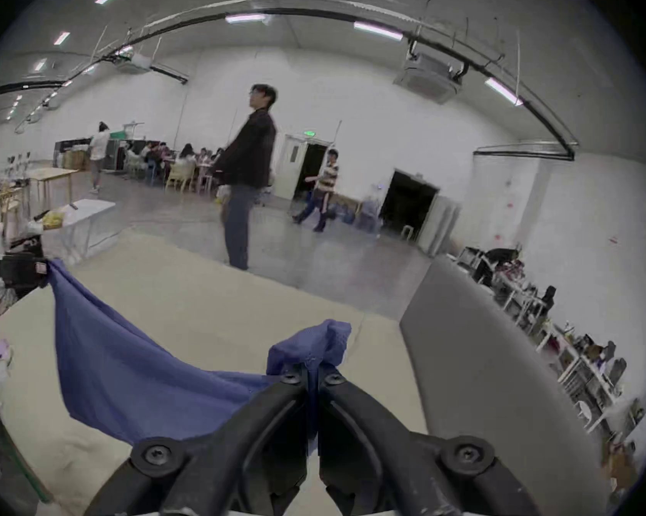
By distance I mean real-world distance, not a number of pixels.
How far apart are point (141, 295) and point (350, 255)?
3.50 metres

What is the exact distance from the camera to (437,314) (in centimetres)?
93.0

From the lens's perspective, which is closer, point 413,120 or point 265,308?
point 265,308

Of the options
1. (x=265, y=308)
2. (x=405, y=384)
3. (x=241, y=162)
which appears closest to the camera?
(x=405, y=384)

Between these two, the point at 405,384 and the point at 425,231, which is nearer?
the point at 405,384

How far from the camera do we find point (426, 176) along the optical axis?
20.061ft

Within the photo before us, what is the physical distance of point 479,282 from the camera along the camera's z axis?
3.59 metres

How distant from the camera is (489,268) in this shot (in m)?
3.40

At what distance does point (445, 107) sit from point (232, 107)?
6849mm

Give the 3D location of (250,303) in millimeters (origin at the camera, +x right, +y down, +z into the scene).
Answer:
(-368, 230, 1057)

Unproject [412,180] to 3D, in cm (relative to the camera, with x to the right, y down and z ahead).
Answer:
(286.9, -249.8, 638.9)

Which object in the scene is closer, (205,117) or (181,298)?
(181,298)

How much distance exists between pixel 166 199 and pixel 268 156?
3479 mm

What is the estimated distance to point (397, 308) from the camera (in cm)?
269.6

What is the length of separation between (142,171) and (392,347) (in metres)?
7.41

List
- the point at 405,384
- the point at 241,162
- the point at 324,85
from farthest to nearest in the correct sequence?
the point at 324,85 → the point at 241,162 → the point at 405,384

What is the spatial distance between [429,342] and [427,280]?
14.07 inches

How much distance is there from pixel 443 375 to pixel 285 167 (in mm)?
6942

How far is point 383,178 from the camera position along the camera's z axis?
6314mm

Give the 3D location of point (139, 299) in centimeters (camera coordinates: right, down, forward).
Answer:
(-86.1, 18.1, 77.2)

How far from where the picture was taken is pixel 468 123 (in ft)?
17.22

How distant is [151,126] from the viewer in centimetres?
596.4

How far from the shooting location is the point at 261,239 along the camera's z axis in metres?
3.37
